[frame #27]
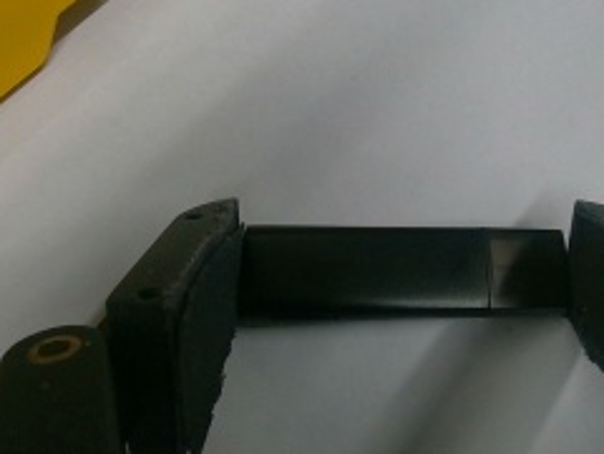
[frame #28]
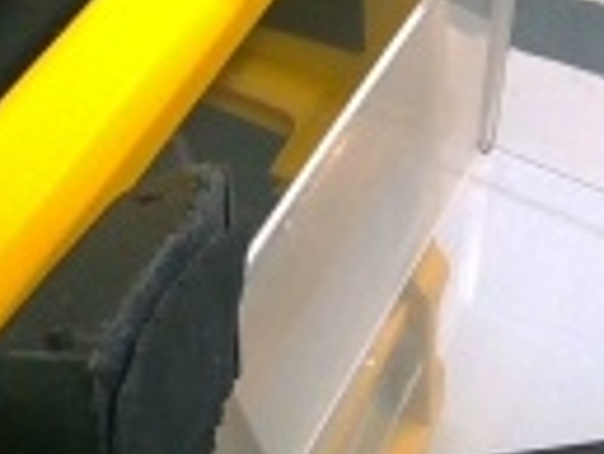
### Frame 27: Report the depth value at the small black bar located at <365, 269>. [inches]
3.5 in.

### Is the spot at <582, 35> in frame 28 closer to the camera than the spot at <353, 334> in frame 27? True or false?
False.

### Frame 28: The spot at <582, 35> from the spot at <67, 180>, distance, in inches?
4.1 in.

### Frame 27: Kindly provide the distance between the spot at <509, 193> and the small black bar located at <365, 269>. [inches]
1.8 in.

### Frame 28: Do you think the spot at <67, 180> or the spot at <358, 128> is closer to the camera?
The spot at <67, 180>.

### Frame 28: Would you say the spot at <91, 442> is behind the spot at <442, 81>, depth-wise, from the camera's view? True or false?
False.

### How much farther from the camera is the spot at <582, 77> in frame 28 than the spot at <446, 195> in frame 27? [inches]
2.8 in.

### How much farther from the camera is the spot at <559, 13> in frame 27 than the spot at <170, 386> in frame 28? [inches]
2.0 in.

